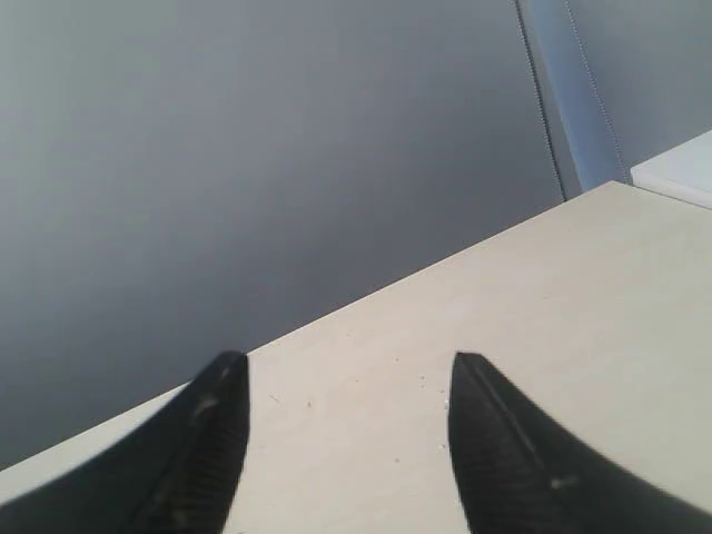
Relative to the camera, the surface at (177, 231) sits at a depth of 933 mm.
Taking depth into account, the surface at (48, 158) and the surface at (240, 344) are 441 mm apart.
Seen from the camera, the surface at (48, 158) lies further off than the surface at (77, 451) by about 192 mm.
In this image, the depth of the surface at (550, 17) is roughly 931 mm.
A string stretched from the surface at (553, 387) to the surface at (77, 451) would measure 568 mm.
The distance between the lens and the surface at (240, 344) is 1010 mm.
